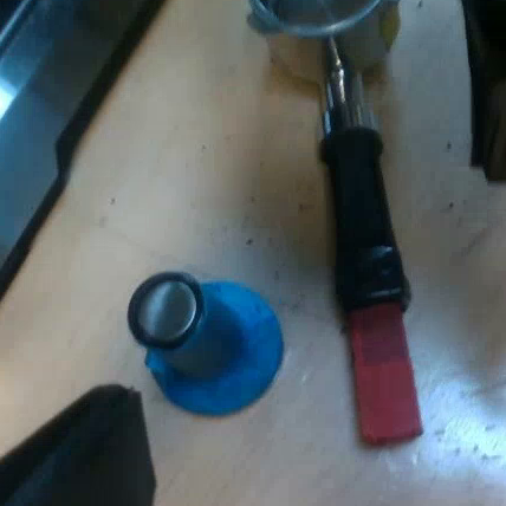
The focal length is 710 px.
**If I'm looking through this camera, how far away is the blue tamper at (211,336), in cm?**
22.4 centimetres, roughly.

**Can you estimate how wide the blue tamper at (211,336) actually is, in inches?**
I'd estimate 1.9 inches.

